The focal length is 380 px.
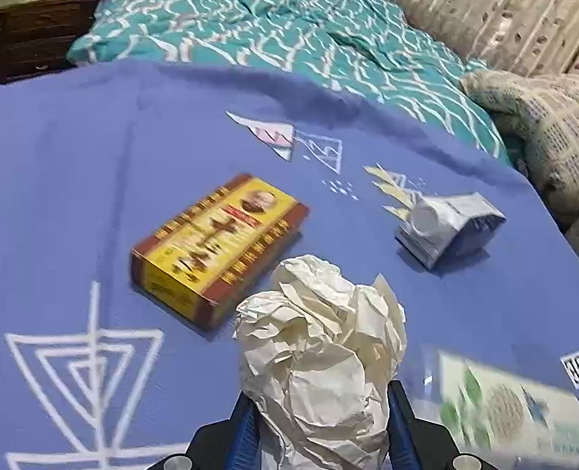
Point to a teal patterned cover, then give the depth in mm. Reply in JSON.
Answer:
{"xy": [272, 13], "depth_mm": 1162}

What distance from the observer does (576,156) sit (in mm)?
636

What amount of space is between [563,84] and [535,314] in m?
0.859

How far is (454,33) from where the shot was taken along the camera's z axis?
5.001 feet

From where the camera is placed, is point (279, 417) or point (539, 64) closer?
point (279, 417)

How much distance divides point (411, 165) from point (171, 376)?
420mm

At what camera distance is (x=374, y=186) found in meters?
0.400

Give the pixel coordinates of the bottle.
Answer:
[513, 414]

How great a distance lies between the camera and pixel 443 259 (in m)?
0.330

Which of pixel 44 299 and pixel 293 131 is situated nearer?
pixel 44 299

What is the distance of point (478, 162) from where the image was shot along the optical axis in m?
0.564

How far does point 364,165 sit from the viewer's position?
438 mm

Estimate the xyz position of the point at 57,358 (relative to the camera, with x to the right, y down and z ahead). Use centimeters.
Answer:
(-11.9, 5.6, 15.8)

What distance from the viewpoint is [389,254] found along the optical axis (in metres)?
0.309

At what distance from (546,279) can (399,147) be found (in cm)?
27.1

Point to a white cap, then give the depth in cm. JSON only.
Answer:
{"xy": [451, 229], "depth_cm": 28.6}

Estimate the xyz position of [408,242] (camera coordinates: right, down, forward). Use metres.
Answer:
(0.102, 0.005, 0.316)

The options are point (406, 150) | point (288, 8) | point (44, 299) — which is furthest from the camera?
point (288, 8)

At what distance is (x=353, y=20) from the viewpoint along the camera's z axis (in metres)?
1.378

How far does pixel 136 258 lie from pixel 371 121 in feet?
1.389
